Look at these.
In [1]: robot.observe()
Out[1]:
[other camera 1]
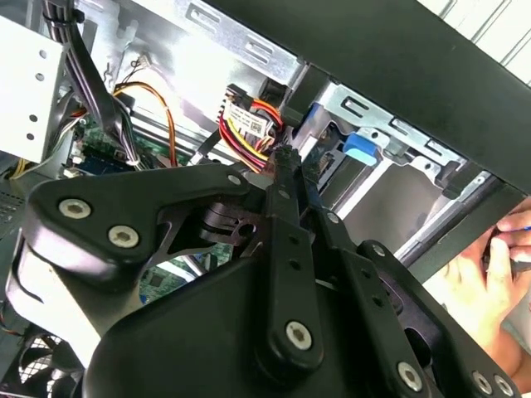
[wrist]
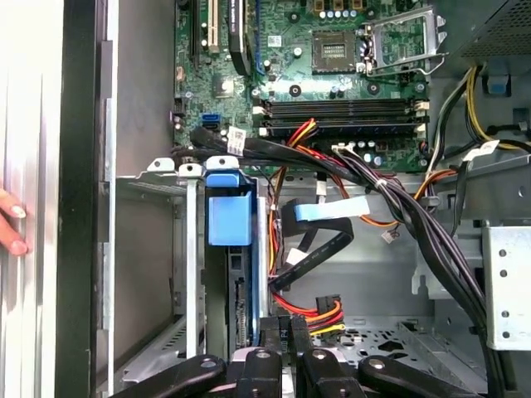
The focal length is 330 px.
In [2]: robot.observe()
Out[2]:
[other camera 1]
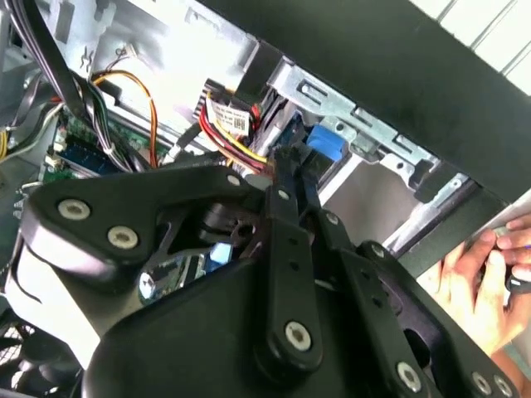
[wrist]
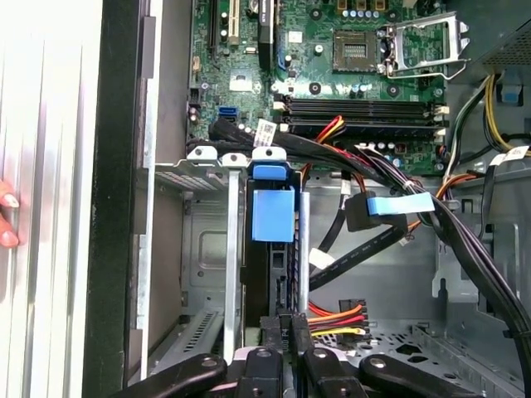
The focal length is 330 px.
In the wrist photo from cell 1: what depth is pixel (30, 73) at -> Approximately 0.357 m.
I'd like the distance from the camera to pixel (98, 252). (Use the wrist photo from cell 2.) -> Approximately 0.148 m.
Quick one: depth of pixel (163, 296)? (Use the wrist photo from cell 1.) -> About 0.295 m.
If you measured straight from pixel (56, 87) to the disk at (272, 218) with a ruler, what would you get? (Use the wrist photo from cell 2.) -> Roughly 0.296 m in a straight line.
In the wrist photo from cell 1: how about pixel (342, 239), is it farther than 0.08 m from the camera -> yes
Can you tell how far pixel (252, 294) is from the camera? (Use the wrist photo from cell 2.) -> 0.169 m from the camera.
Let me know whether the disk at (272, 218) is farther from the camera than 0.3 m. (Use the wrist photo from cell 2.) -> no
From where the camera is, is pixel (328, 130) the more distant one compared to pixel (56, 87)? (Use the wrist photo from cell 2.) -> no
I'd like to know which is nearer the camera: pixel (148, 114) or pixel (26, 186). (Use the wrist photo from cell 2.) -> Pixel (148, 114) sits closer.
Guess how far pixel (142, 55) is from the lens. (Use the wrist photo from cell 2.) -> 0.159 m or so.
